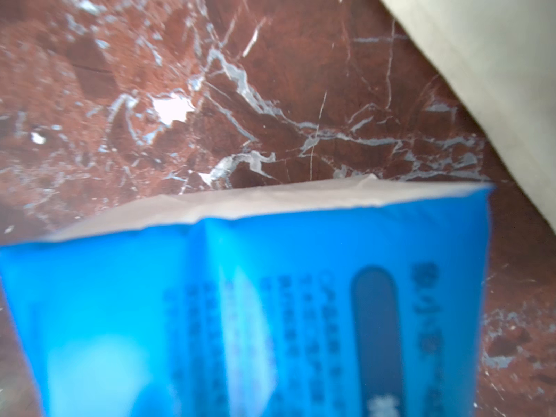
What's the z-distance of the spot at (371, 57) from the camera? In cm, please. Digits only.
12.1
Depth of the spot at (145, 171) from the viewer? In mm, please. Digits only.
131
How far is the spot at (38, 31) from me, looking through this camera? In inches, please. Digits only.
4.8
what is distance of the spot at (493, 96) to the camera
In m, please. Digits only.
0.113
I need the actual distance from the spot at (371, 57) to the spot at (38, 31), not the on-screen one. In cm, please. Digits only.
17.5
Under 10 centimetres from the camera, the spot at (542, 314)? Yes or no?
no
